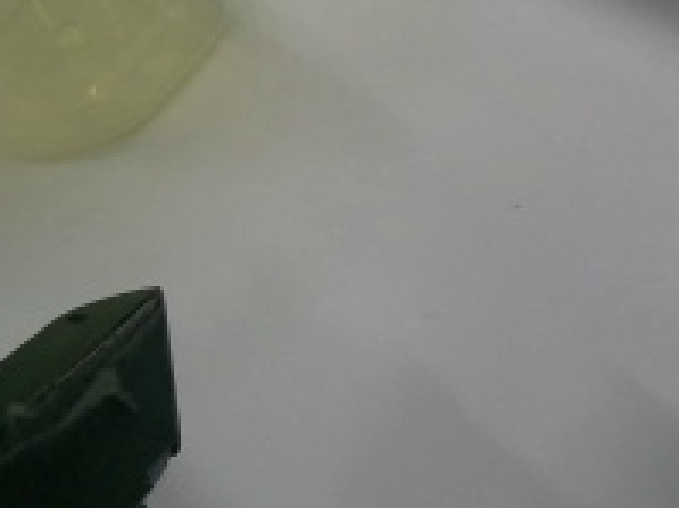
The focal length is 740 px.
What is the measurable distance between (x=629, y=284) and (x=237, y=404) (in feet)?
0.244

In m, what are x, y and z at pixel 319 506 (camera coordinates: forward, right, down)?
(0.122, -0.003, 0.041)

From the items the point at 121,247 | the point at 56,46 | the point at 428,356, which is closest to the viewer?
the point at 428,356

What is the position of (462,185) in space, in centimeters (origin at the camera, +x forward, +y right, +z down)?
(14.9, 2.5, -1.4)

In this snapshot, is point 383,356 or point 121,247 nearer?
point 383,356

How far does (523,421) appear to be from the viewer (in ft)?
0.400

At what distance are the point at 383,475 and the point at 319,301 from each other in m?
0.035

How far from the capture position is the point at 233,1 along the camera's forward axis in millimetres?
187

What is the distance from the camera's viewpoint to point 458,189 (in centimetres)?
14.8

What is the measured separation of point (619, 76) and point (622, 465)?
0.086 metres

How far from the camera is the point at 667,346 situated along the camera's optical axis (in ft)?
0.407

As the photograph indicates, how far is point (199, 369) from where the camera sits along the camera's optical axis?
13.8 cm

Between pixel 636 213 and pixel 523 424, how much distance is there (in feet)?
0.159

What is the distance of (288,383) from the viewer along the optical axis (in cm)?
13.4

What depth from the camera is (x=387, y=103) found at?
16.3 cm

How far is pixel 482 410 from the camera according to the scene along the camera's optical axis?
4.89 inches

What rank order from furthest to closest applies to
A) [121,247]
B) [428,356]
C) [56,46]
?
[56,46], [121,247], [428,356]

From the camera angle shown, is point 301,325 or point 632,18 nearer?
point 301,325

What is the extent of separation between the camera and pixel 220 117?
0.168 metres

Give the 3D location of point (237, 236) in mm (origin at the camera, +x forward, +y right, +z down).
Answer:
(152, -20, -3)

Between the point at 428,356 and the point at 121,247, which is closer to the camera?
the point at 428,356

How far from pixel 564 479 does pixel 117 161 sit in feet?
0.369

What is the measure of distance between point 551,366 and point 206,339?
0.063 m
